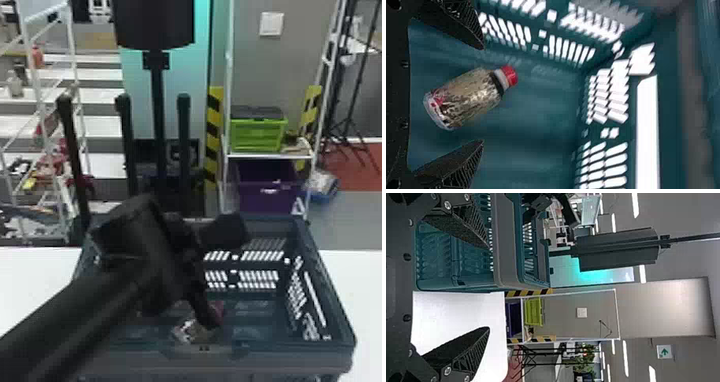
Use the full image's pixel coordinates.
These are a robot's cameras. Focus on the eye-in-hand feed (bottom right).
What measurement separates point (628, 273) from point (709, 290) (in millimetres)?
966

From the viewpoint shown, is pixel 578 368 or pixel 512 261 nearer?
pixel 512 261

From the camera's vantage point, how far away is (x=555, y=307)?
2360 millimetres

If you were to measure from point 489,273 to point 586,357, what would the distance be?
13.002ft

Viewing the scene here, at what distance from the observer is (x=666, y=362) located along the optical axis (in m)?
2.700

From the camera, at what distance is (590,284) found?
2.320 m

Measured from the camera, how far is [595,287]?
7.647 feet

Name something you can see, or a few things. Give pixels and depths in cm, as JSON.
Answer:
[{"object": "crate", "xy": [504, 243], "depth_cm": 31.3}]

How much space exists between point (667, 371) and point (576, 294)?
6.412 ft

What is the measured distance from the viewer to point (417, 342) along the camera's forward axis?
1.135 ft

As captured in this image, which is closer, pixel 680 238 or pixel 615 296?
pixel 680 238

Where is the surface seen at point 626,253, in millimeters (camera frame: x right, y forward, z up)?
(650, 1560, 300)

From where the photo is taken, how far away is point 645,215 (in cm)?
360.5

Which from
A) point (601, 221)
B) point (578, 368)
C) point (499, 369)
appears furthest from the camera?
point (601, 221)

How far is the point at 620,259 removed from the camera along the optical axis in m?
1.596

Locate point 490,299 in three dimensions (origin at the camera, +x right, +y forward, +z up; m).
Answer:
(-0.233, 0.611, -0.046)

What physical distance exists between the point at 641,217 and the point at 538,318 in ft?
11.059

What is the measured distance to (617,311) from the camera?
2.231m
